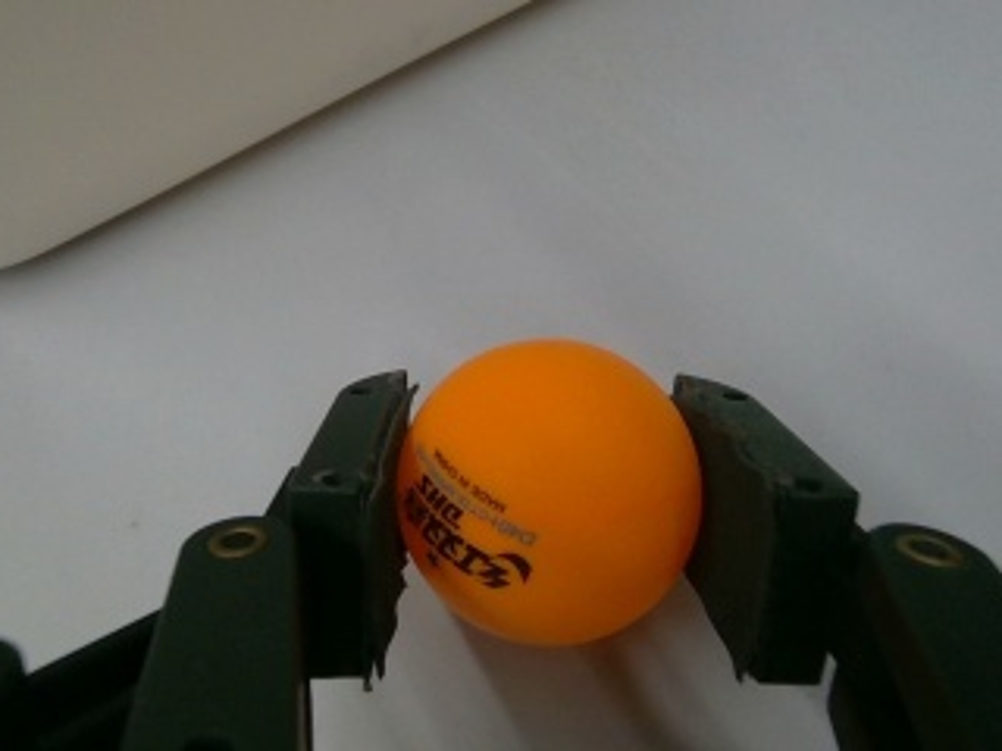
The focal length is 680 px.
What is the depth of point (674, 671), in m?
0.105
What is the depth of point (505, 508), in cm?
6.4
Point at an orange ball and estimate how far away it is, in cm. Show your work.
Pixel: (549, 461)
Endpoints: (549, 342), (549, 643)
Size in pixels = 643 − 342 = 301 px
Real size ≈ 3.1 cm
Depth = focal length × real size / size in pixels = 680 × 3.1 / 301 = 7.0 cm
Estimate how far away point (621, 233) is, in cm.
15.0
